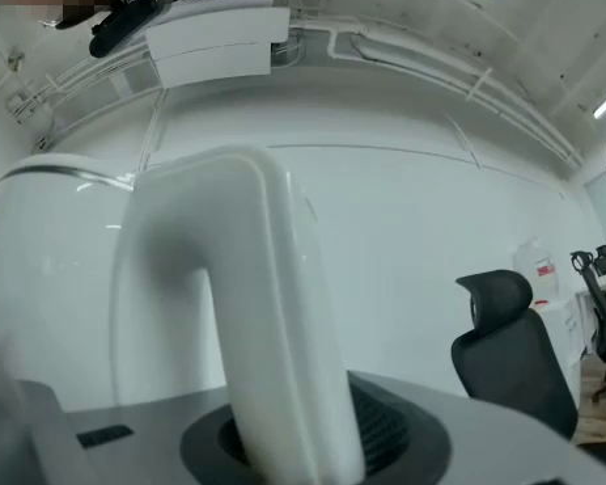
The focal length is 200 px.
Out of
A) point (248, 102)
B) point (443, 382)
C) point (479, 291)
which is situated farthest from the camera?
point (248, 102)

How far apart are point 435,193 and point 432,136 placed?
0.633 m

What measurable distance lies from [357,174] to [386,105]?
3.075 ft

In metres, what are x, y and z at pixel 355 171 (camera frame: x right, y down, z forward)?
(0.291, -0.412, 1.088)

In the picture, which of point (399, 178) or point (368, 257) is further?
point (399, 178)

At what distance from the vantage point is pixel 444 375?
66.1cm

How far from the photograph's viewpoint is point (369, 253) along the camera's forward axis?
889 mm

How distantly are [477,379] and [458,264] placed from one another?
32.25 inches

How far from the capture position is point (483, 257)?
0.927 m

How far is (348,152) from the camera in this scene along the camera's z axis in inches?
45.18

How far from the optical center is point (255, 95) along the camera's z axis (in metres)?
1.381

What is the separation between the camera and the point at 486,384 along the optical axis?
9.92 inches

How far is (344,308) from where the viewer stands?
780mm

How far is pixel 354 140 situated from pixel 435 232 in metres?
0.752

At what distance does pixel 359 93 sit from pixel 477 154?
45.09 inches

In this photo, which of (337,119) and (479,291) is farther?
(337,119)

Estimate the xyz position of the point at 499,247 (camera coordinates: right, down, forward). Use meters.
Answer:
(1.302, -0.019, 0.969)

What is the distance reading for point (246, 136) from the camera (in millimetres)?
1166

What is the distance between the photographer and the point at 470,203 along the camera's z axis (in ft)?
3.548

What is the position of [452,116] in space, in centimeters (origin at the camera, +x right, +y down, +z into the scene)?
(145.2, -133.8, 154.6)

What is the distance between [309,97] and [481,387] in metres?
1.848

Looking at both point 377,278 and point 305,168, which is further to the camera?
point 305,168

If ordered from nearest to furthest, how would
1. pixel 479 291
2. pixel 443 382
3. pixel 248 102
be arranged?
pixel 479 291
pixel 443 382
pixel 248 102
